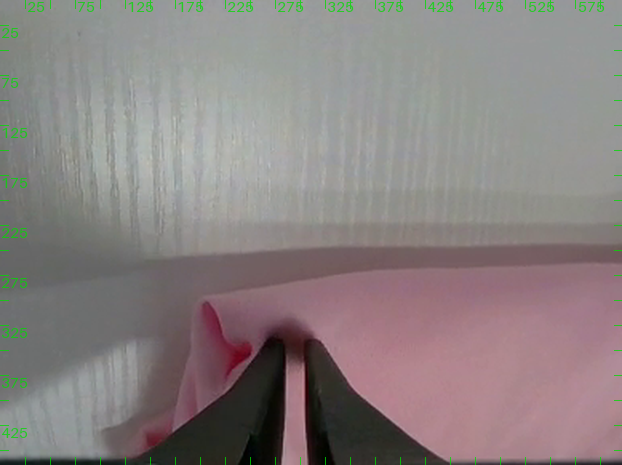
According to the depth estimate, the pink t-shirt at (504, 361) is 20cm from the camera.
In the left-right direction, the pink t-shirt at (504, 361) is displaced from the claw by 7cm right.
